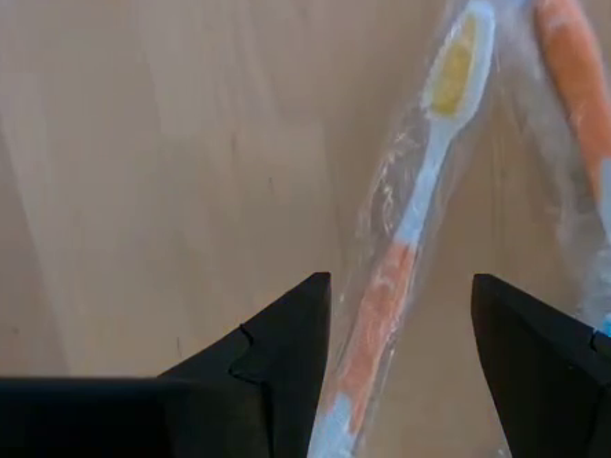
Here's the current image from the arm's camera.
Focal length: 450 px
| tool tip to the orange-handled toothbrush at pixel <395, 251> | 0.9 in |
